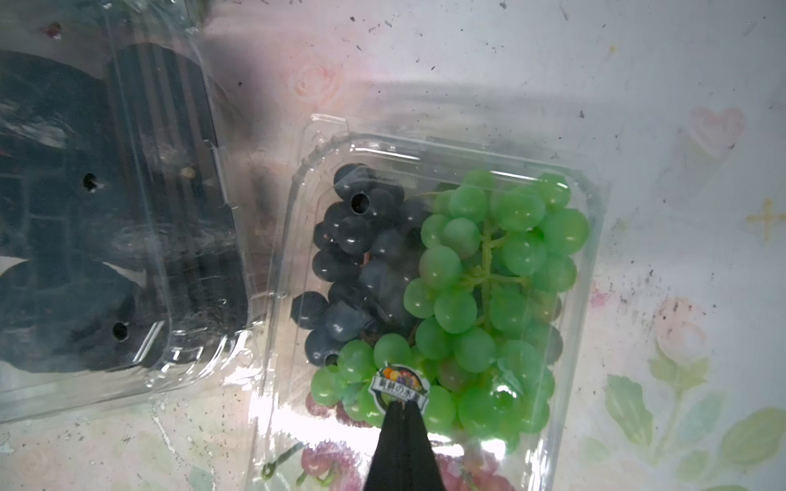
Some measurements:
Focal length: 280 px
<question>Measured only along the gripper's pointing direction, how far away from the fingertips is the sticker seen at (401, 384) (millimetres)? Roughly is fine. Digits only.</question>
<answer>16</answer>
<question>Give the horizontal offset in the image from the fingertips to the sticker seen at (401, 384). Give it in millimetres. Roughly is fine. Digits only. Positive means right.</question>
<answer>1</answer>
